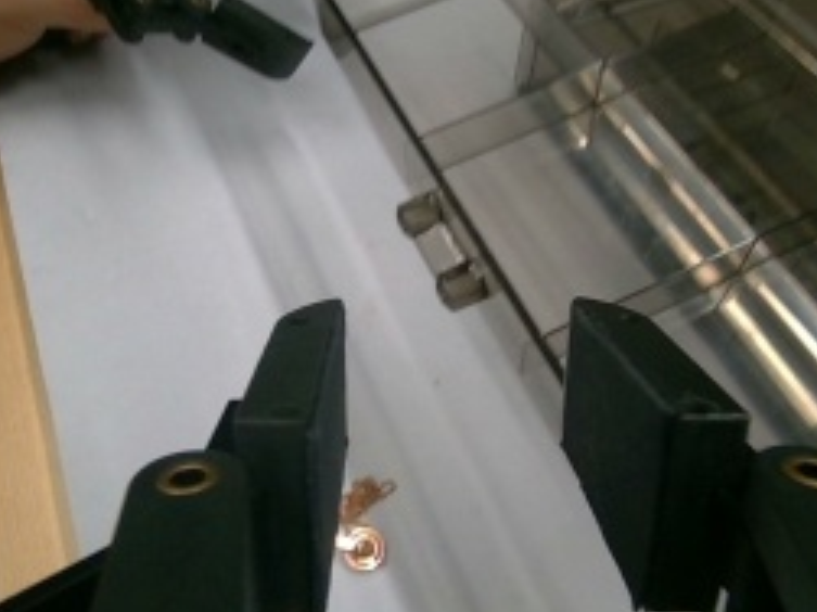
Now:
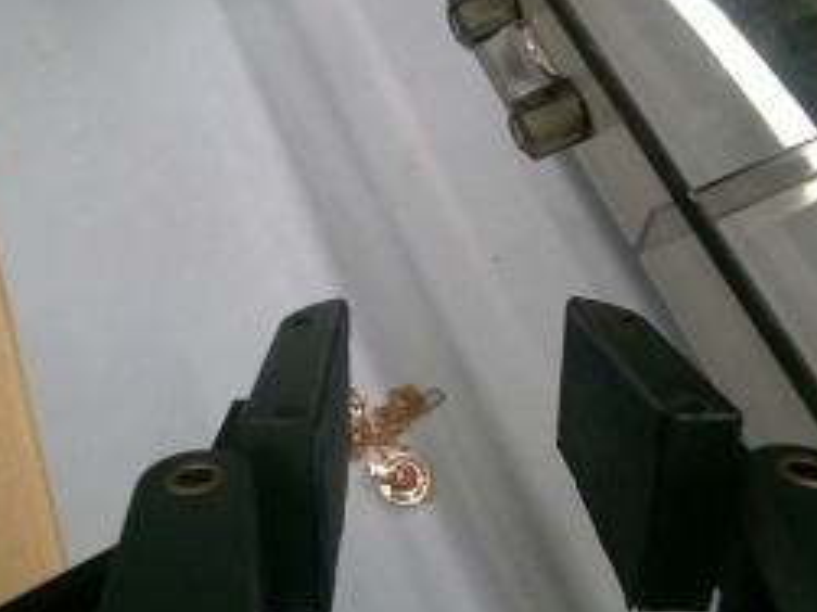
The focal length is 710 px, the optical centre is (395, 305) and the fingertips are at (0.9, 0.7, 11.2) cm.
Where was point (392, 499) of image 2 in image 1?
[354, 565]
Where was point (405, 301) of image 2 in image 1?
[366, 412]
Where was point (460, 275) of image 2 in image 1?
[408, 395]
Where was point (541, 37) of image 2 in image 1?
[456, 234]
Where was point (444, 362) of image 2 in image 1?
[396, 460]
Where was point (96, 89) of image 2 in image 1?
[128, 248]
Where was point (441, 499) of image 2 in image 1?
[393, 567]
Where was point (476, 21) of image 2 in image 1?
[415, 221]
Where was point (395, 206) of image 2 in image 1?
[359, 342]
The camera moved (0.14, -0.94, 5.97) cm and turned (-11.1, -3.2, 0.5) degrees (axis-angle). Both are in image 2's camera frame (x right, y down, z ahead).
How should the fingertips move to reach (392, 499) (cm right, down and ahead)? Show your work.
In image 1: (354, 565)
Lens distortion: small
Corrected for the turn = (354, 565) rotated by (11.1, 3.2, -0.5) degrees = (396, 417)
Parallax in y = 417 - 499 = -82 px
Pixels from centre = 417 - 305 = 112 px
Depth = (focal length × move down - pixels from centre × move ahead) / parallax = (710 × (-0.94) - 112 × 5.97) / (-82) = (-667.4 - 668.64) / (-82) = -1336.04 / (-82) = 16.3 cm
Right of the camera = (x - centre x) × depth / focal length = (392 - 395) × 16.3 / 710 = -0.1 cm
Down from the camera = (y - centre y) × depth / focal length = (499 - 305) × 16.3 / 710 = 4.5 cm
From the fingertips = (right, down, depth) - fingertips = (-0.1, 4.5, 16.3) - (0.9, 0.7, 11.2) = (-1.0, 3.8, 5.1) cm
Is that point where the fingertips would close? no
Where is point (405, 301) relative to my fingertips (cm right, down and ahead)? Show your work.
In image 1: (366, 412)
Lens distortion: small
Corrected for the turn = (366, 412) rotated by (11.1, 3.2, -0.5) degrees = (406, 274)
Parallax in y = 274 - 301 = -27 px
Pixels from centre = 274 - 305 = -31 px
Depth = (focal length × move down - pixels from centre × move ahead) / parallax = (710 × (-0.94) - (-31) × 5.97) / (-27) = (-667.4 - (-185.07)) / (-27) = -482.33 / (-27) = 17.9 cm
Right of the camera = (x - centre x) × depth / focal length = (405 - 395) × 17.9 / 710 = 0.3 cm
Down from the camera = (y - centre y) × depth / focal length = (301 - 305) × 17.9 / 710 = -0.1 cm
From the fingertips = (right, down, depth) - fingertips = (0.3, -0.1, 17.9) - (0.9, 0.7, 11.2) = (-0.6, -0.8, 6.7) cm
Is that point where the fingertips would close? no
